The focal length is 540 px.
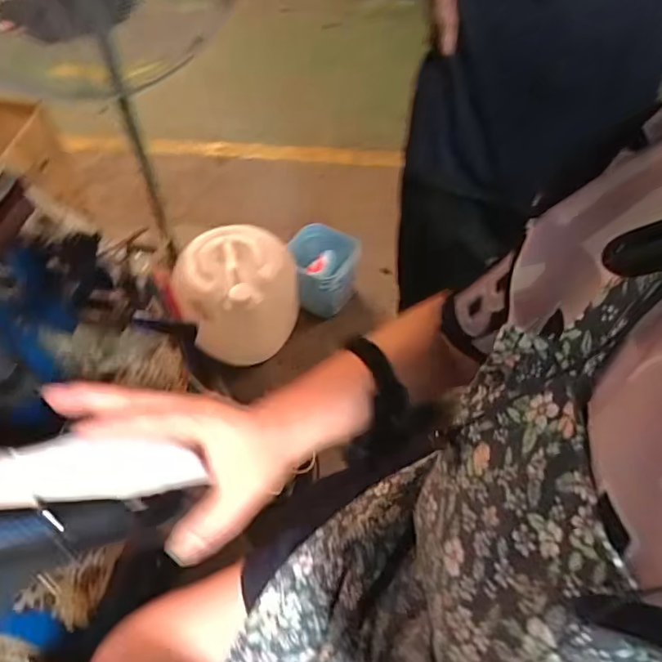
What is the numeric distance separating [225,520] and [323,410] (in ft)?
0.390

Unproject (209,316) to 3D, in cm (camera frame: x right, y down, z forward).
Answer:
(-33.7, -4.0, 150.8)

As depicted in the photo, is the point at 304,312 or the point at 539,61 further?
the point at 304,312

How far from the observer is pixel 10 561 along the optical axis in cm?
28.3

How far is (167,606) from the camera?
0.543 m

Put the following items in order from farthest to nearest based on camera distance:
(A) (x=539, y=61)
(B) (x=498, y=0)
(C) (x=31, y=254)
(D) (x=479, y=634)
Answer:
(A) (x=539, y=61), (B) (x=498, y=0), (C) (x=31, y=254), (D) (x=479, y=634)

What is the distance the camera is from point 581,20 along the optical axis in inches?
32.32

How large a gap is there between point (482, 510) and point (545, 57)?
808mm

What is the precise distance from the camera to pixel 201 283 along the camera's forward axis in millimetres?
1462

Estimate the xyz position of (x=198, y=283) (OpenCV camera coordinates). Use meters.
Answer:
(-0.359, -0.129, 1.467)

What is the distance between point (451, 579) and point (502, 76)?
2.627ft

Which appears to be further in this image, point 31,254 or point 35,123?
point 35,123

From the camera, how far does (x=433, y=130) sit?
89.1 cm

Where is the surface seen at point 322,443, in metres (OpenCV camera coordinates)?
(-0.007, 0.089, 0.428)

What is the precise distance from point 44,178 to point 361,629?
1.258m

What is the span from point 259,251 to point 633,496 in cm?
136.0

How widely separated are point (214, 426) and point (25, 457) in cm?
11.5

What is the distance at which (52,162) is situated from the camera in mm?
1316

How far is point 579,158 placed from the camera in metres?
0.977

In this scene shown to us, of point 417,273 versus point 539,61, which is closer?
point 539,61

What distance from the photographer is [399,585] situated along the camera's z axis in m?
0.457

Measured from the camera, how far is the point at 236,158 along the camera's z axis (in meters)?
2.293

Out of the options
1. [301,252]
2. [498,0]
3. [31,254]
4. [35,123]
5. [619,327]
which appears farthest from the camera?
[301,252]
